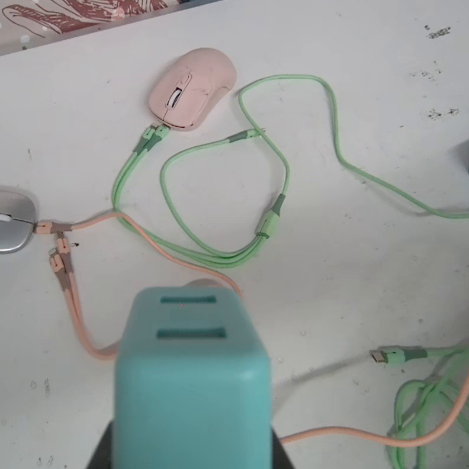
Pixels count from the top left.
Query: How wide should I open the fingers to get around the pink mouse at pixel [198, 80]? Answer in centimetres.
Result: From the image, the width of the pink mouse at pixel [198, 80] is estimated at 6 centimetres.
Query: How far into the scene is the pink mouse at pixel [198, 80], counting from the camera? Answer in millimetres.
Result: In this image, the depth of the pink mouse at pixel [198, 80] is roughly 391 millimetres.
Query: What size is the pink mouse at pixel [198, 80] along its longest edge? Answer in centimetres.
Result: In the real world, the longest dimension of the pink mouse at pixel [198, 80] is about 9 centimetres.
